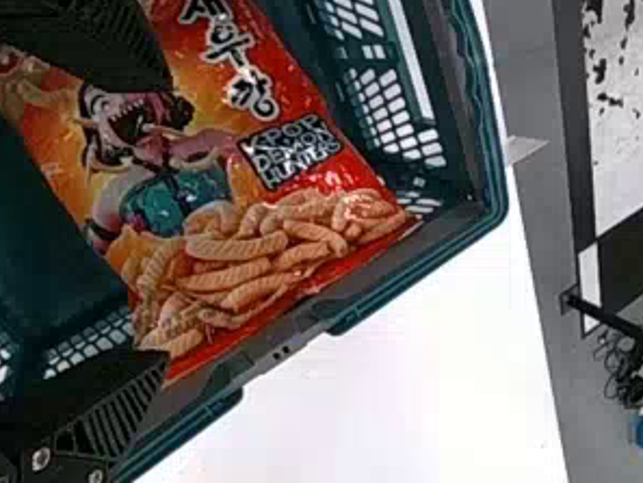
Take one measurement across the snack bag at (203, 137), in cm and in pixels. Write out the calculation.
Actual size ≈ 14.8 cm
Edge pixels: (75, 218), (303, 75)
Size in pixels = √((303 - 75)² + (218 - 75)²) = 269 px
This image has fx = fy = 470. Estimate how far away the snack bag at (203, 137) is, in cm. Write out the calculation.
Distance from the camera = focal length · actual size / size in pixels = 470 · 14.8 / 269 = 25.9 cm
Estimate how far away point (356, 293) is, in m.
0.248
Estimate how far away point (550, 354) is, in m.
1.918
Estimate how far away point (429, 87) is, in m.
0.263
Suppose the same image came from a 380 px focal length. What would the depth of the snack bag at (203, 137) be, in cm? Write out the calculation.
Distance from the camera = focal length · actual size / size in pixels = 380 · 14.8 / 269 = 20.9 cm
